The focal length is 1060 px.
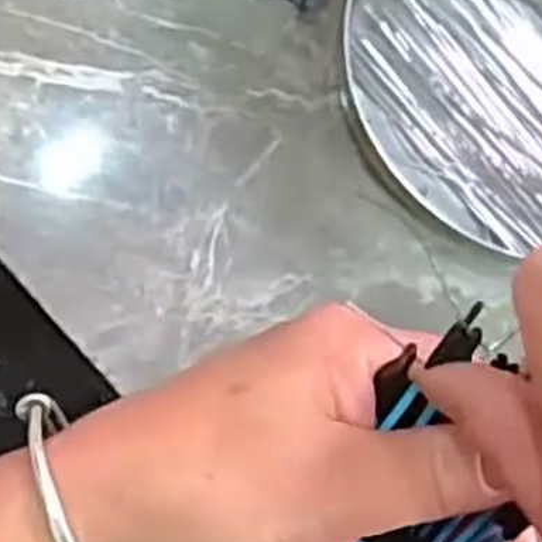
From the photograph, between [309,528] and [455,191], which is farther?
[455,191]

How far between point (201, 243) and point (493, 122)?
0.378ft

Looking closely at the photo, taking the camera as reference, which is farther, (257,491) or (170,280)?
(170,280)

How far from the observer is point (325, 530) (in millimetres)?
230

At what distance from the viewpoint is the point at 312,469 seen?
0.748 ft

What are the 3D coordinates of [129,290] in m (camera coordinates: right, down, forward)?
(-0.049, 0.007, 0.377)

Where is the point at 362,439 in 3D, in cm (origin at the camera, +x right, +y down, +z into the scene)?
(2.0, 3.7, 23.2)

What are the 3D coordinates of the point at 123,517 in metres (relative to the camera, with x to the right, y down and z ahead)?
(-0.031, 0.052, 0.224)

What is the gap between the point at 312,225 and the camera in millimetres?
386

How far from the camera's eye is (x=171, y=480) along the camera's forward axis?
224 mm

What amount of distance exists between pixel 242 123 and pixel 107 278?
7.3 cm

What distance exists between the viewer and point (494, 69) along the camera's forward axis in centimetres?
39.4

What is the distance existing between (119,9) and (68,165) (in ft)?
0.190

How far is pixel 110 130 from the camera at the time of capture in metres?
0.381

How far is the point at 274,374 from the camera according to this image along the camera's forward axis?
0.773 ft

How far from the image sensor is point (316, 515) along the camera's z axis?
0.228 metres

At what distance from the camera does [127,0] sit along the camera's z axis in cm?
38.7

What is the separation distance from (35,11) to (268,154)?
0.304 ft

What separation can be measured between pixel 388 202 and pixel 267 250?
47 mm
